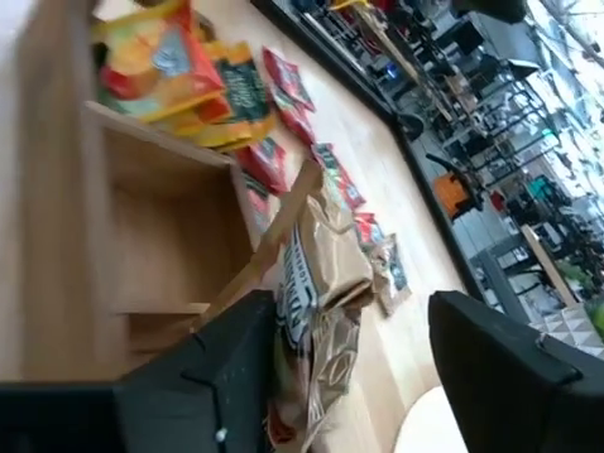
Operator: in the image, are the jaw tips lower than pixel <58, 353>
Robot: no
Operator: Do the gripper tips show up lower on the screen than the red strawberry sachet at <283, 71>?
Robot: yes
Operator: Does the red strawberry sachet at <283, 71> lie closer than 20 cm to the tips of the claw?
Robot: no
